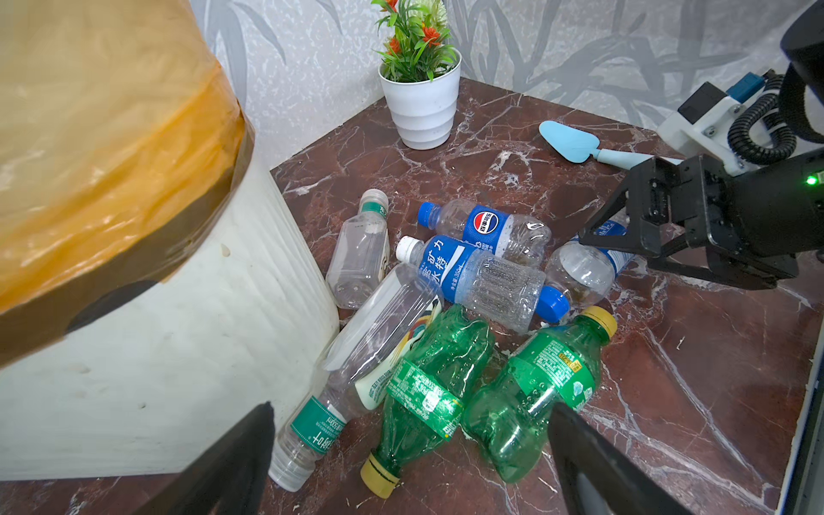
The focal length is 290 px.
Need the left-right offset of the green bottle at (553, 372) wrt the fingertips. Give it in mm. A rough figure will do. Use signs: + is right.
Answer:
113
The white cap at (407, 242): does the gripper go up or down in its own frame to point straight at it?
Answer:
down
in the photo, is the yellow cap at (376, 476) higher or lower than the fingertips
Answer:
lower
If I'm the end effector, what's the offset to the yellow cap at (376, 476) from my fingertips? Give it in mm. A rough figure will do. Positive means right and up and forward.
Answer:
[-25, -159, 70]
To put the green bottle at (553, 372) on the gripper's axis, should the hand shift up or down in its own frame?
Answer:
down
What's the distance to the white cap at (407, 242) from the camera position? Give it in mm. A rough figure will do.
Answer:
337
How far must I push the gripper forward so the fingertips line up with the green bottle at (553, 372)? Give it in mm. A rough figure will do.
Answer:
99
